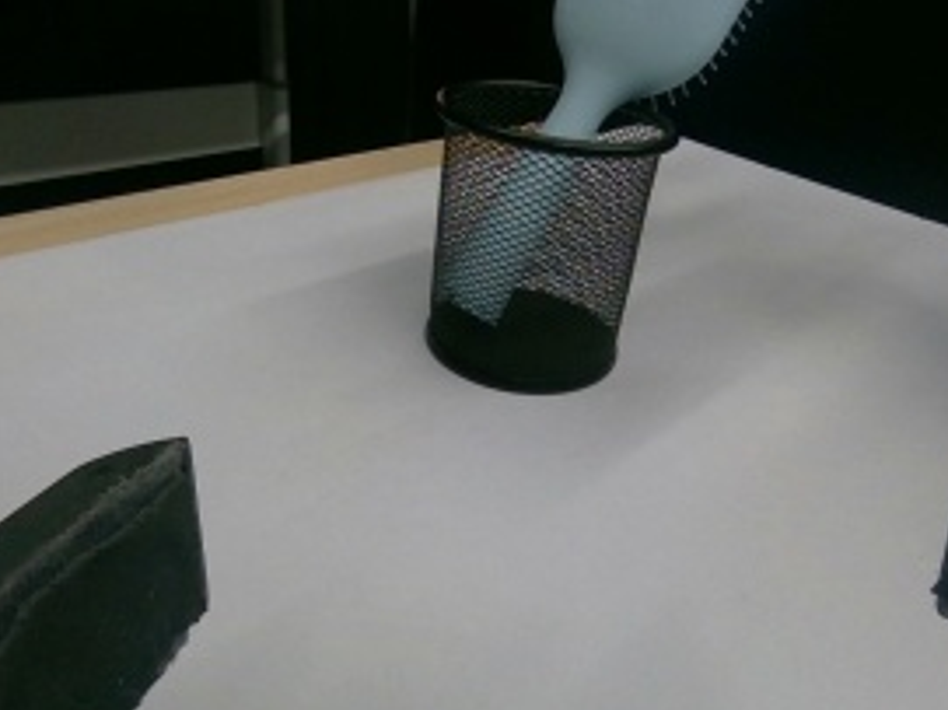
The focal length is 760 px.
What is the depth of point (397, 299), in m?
0.35
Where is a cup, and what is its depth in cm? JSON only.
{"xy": [543, 204], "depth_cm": 25.9}
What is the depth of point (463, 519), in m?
0.24
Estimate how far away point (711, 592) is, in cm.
23.0
